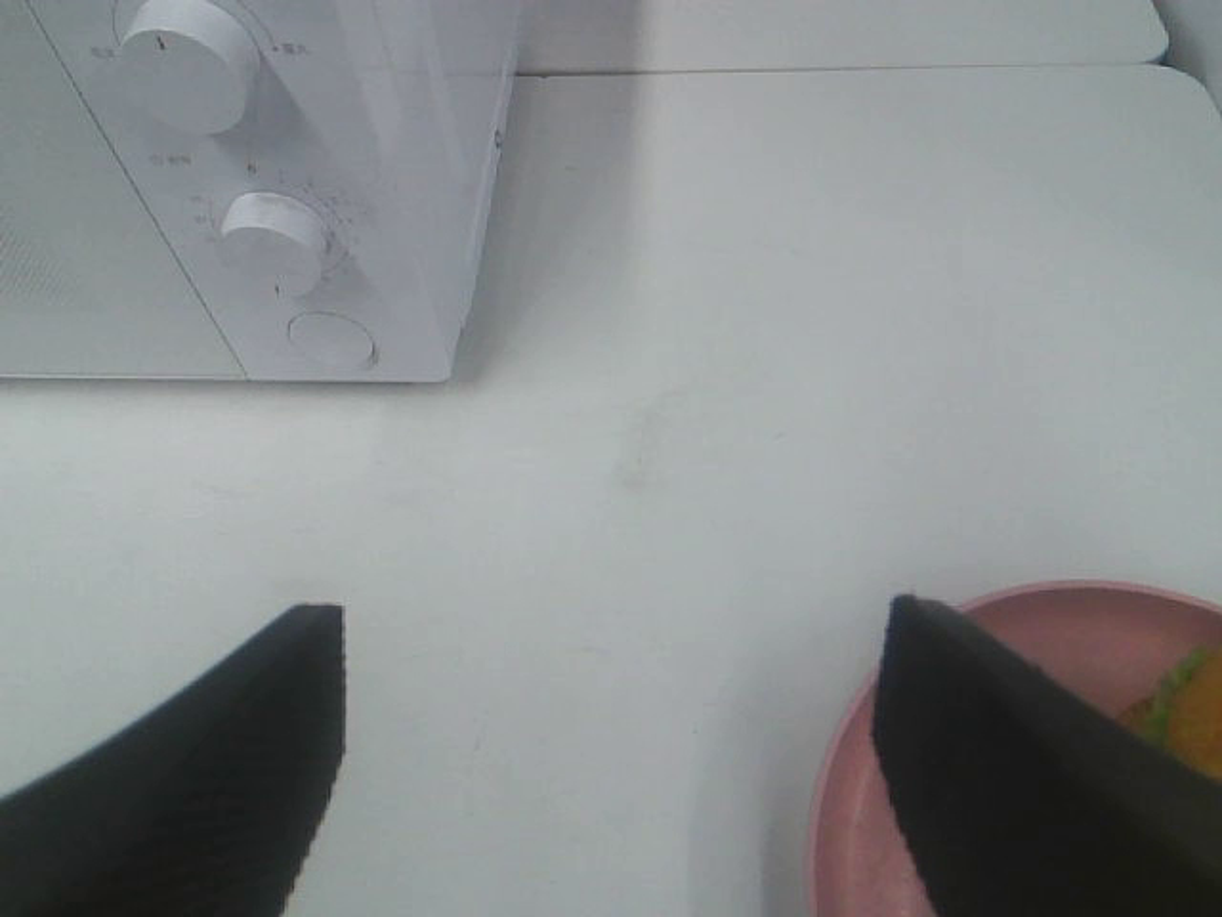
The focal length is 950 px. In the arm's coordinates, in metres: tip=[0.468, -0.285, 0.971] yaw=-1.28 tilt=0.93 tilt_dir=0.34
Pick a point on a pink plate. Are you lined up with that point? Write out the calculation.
Pink plate: pixel (1100, 629)
Where the gripper would land, going straight down: (636, 889)
Offset right in the picture ≈ 0.167 m
Offset up in the picture ≈ 0.080 m
Picture right, in the arm's axes = (cos(yaw), sin(yaw)) = (cos(-1.28), sin(-1.28)) = (0.287, -0.958)
Picture up, in the arm's axes = (-sin(yaw), cos(yaw)) = (0.958, 0.287)
Move = offset right × picture right + offset up × picture up = 0.167 × (0.287, -0.958) + 0.080 × (0.958, 0.287) = (0.125, -0.137) m
Target = tip + move = (0.468, -0.285) + (0.125, -0.137) = (0.593, -0.422) m
Length of the move = √(0.125² + (-0.137)²) = 0.185 m
Lined up (within 0.02 m)? 0.185 ≥ 0.02, so no
